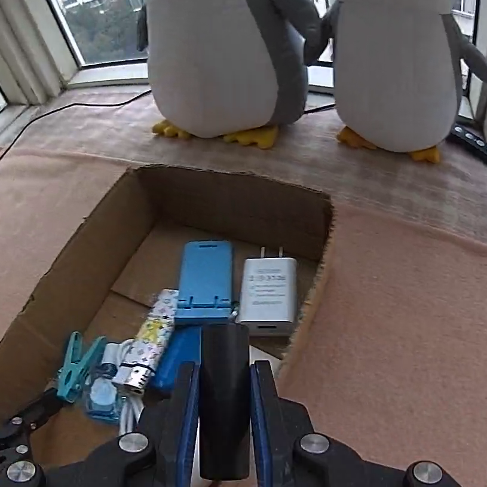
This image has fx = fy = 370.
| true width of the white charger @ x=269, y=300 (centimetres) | 3.5 |
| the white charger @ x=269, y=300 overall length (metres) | 0.051 |
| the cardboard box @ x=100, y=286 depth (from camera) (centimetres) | 28.2 |
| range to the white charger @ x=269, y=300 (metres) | 0.225 |
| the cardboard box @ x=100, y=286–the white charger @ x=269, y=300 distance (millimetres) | 138 |
